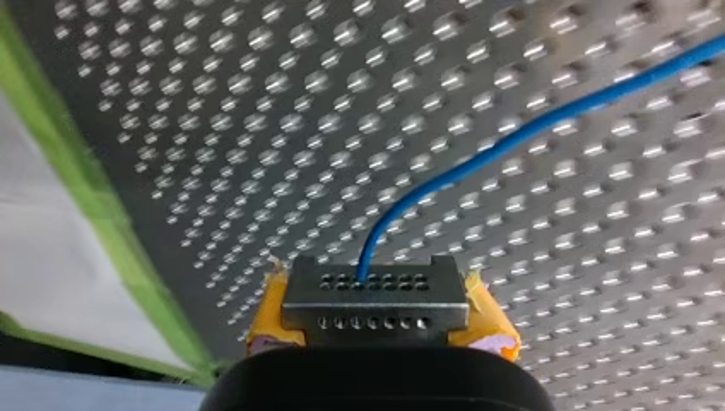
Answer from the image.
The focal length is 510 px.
<question>From the camera, how far is the spot at <423, 110>, in centimeters? Round it. Answer in a sentence.</question>
<answer>The z-distance from the camera to the spot at <423, 110> is 21 centimeters.</answer>
<question>From the camera, how far is the spot at <683, 172>, in centimeters? Round it. Answer in a sentence.</question>
<answer>The z-distance from the camera to the spot at <683, 172> is 19 centimeters.</answer>
<question>From the camera, how far is the spot at <580, 47>, in centimeters? Round it. Answer in a sentence.</question>
<answer>The z-distance from the camera to the spot at <580, 47> is 18 centimeters.</answer>
<question>From the camera, how far is the spot at <698, 333>, in centimeters? Round it. Answer in a sentence.</question>
<answer>The z-distance from the camera to the spot at <698, 333> is 24 centimeters.</answer>
<question>From the camera, how far is the spot at <47, 288>, in centimeters? Round it. Answer in a sentence.</question>
<answer>The z-distance from the camera to the spot at <47, 288> is 48 centimeters.</answer>
<question>From the camera, how far is the spot at <551, 214>, in centimeters? Round it. Answer in a sentence.</question>
<answer>The z-distance from the camera to the spot at <551, 214> is 23 centimeters.</answer>
<question>Is it more than 70 centimeters from the camera to the spot at <12, 187>? Write 1 for yes and 0 for no.</question>
<answer>0</answer>
